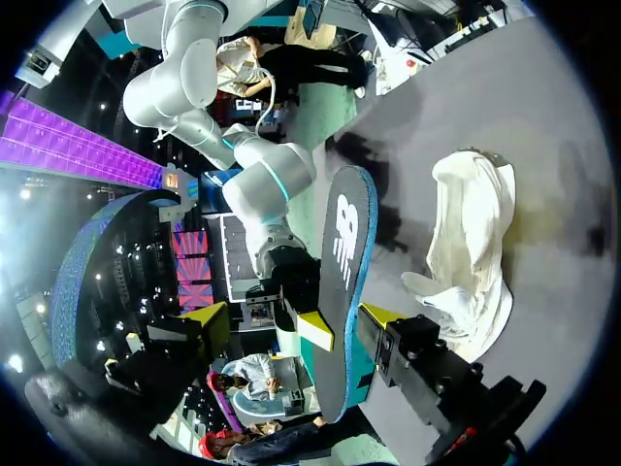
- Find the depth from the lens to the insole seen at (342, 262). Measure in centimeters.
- 13.3 centimeters
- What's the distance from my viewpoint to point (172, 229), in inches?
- 223.6 inches
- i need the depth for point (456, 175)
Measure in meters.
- 0.157 meters
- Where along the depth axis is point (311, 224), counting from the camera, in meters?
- 3.578 meters
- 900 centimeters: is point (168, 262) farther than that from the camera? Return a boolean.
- false
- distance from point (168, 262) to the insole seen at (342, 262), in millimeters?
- 6968 millimeters
